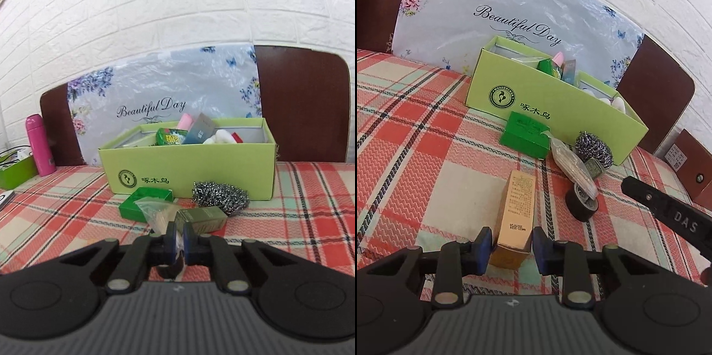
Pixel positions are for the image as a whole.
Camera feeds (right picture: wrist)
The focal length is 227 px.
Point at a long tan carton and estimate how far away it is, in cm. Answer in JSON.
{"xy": [518, 215], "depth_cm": 15.0}
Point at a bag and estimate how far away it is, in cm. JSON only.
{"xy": [572, 162], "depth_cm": 25.9}
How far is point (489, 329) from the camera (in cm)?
4.9
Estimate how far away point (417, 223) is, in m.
0.161
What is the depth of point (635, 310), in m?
0.050
